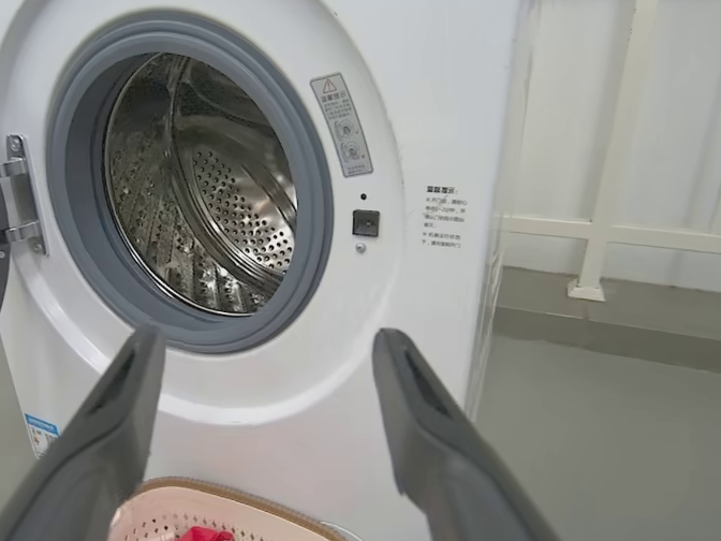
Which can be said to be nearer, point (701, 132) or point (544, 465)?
point (544, 465)

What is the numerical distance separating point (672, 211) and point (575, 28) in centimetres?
46.8

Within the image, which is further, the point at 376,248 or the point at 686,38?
the point at 686,38

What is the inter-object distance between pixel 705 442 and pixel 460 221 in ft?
2.750

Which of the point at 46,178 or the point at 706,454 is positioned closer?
the point at 46,178

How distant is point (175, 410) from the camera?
580mm

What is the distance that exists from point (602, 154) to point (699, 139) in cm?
18.8

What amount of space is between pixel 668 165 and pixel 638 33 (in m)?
0.317

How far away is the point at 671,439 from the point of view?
1.002m

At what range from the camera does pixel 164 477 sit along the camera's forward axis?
0.623m

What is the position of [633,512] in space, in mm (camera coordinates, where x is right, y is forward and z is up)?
(388, 823, -351)

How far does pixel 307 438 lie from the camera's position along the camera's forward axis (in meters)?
0.534

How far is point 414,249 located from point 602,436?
738 millimetres

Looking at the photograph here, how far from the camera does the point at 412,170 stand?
0.415 m

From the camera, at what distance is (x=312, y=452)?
1.762ft

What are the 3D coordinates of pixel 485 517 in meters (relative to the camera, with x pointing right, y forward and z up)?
(0.015, 0.068, -0.031)

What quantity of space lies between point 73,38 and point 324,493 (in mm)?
530

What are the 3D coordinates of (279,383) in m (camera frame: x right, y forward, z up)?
(-0.086, 0.543, -0.119)

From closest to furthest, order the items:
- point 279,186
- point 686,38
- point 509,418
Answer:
point 279,186
point 509,418
point 686,38

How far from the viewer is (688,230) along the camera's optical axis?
4.358 feet

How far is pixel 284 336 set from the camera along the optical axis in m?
0.525

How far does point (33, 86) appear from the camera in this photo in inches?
20.17

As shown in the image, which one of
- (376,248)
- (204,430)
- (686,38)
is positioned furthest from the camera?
(686,38)
